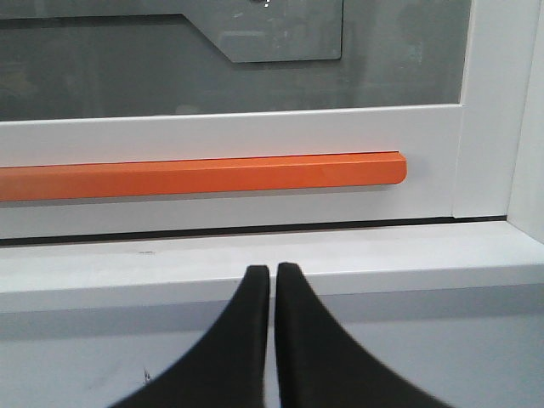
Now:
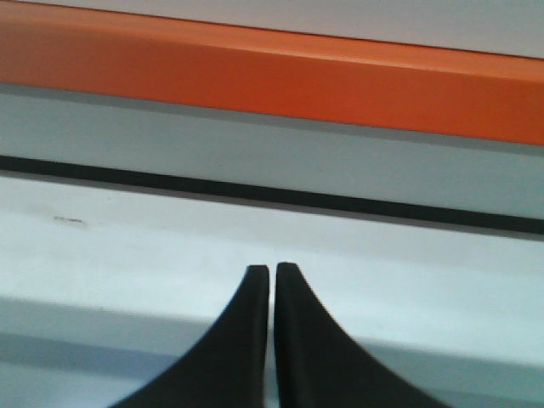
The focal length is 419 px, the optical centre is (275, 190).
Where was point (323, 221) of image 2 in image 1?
[248, 238]
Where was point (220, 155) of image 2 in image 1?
[194, 214]
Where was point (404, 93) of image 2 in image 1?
[266, 174]
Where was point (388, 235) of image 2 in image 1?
[278, 239]
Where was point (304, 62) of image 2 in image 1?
[225, 168]
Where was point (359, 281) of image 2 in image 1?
[265, 257]
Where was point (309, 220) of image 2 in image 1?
[241, 239]
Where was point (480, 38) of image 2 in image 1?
[295, 148]
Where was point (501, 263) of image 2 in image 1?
[329, 241]
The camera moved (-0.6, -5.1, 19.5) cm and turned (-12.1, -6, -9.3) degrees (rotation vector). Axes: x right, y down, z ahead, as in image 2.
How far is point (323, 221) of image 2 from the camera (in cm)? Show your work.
In image 1: (248, 238)
Lens distortion: small
With the camera's turn undone = (248, 238) rotated by (12.1, 6, 9.3) degrees = (292, 148)
Shift in y = 148 - 221 = -73 px
Pixels from centre = 148 - 190 = -42 px
Depth = (focal length * move down - pixels from centre * move ahead) / shift = (419 * (-5.1) - (-42) * 19.5) / (-73) = (-2136.9 - (-819)) / (-73) = -1317.9 / (-73) = 18.1 cm
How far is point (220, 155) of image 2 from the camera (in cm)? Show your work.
In image 1: (194, 214)
Lens distortion: small
With the camera's turn undone = (194, 214) rotated by (12.1, 6, 9.3) degrees = (242, 116)
Shift in y = 116 - 155 = -39 px
Pixels from centre = 116 - 190 = -74 px
Depth = (focal length * move down - pixels from centre * move ahead) / shift = (419 * (-5.1) - (-74) * 19.5) / (-39) = (-2136.9 - (-1443)) / (-39) = -693.9 / (-39) = 17.8 cm
